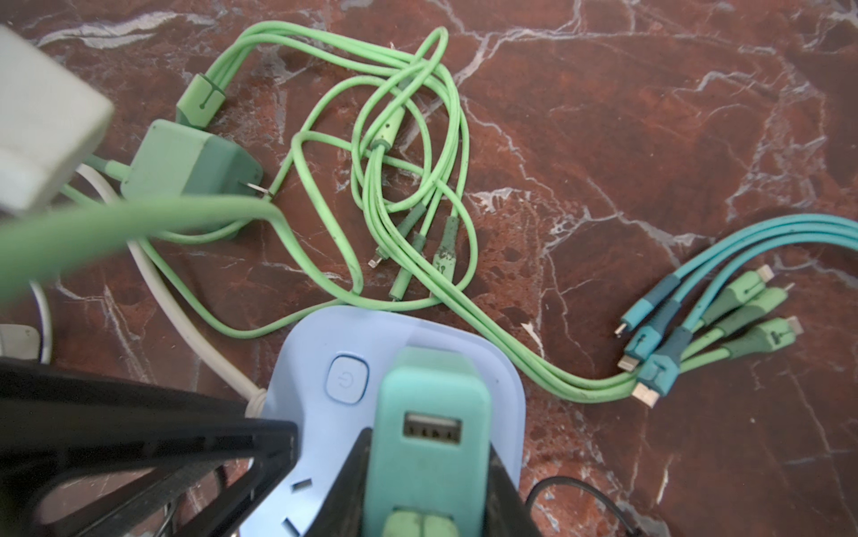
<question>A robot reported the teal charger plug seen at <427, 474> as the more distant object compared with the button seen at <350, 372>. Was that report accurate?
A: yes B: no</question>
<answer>B</answer>
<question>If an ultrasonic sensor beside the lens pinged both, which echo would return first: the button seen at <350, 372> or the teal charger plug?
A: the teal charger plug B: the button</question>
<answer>A</answer>
